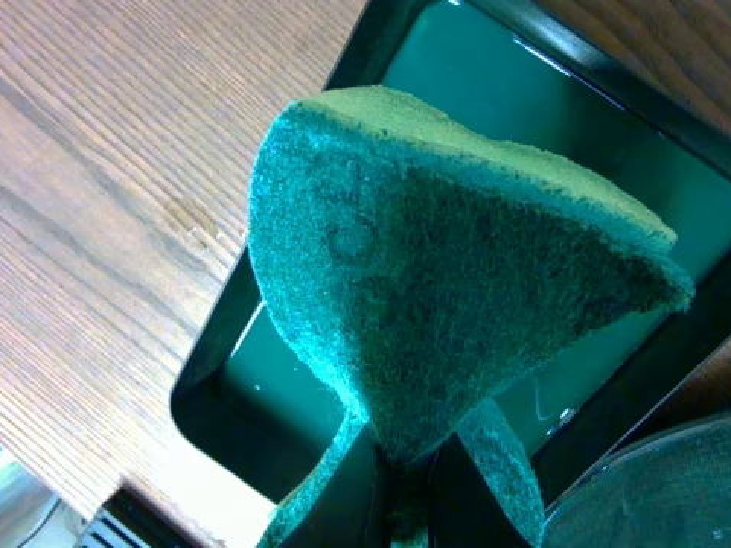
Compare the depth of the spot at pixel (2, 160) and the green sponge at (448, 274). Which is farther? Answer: the spot at pixel (2, 160)
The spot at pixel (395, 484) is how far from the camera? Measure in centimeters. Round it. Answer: 8 centimeters
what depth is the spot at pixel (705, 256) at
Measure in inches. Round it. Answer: 8 inches
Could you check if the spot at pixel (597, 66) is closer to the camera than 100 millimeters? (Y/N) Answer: N
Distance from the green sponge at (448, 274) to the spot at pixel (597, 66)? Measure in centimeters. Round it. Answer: 17 centimeters
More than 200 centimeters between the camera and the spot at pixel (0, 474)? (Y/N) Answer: N
